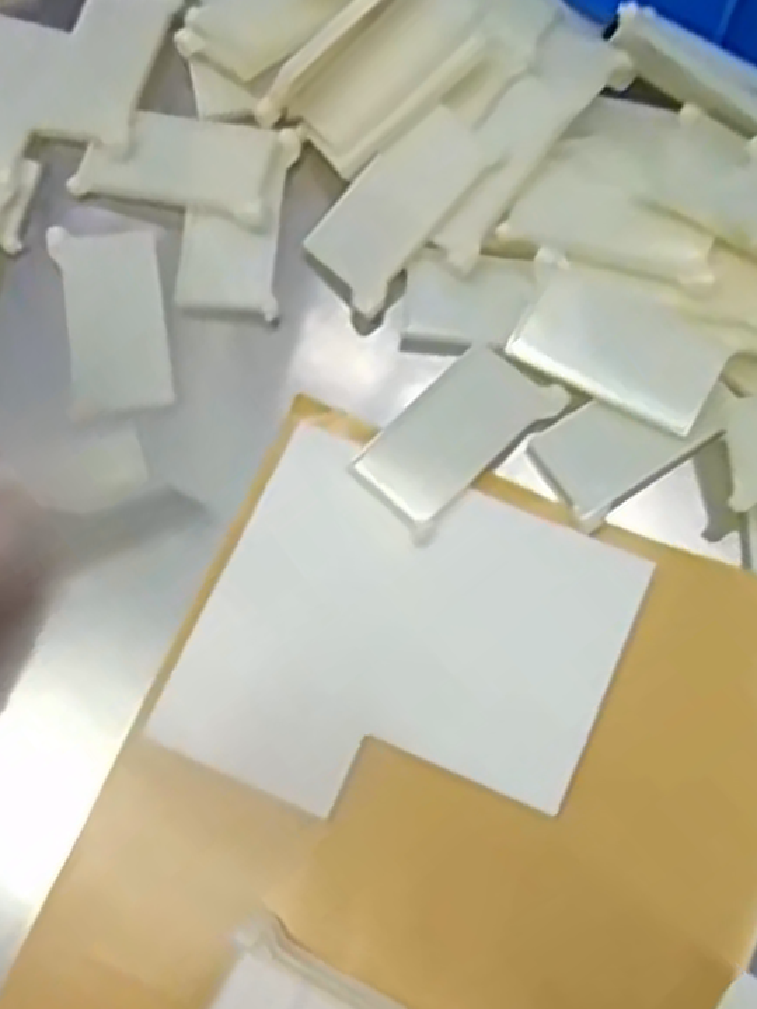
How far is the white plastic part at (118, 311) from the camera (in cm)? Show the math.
Edge pixels: (101, 234), (122, 413)
Actual span ≈ 6.5 cm
Span in pixels = sqrt((122 - 101)^2 + (413 - 234)^2) = 180 px
Focal length ≈ 1090 px
Distance from the camera = focal length * actual span / span in pixels = 1090 * 6.5 / 180 = 39.4 cm
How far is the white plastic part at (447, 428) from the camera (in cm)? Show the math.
Edge pixels: (385, 503), (524, 372)
Actual span ≈ 6.7 cm
Span in pixels = sqrt((524 - 385)^2 + (503 - 372)^2) = 191 px
Distance from the camera = focal length * actual span / span in pixels = 1090 * 6.7 / 191 = 38.2 cm
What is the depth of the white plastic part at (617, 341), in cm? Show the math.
Edge pixels: (532, 300), (713, 390)
Actual span ≈ 7.1 cm
Span in pixels = sqrt((713 - 532)^2 + (390 - 300)^2) = 202 px
Distance from the camera = focal length * actual span / span in pixels = 1090 * 7.1 / 202 = 38.3 cm
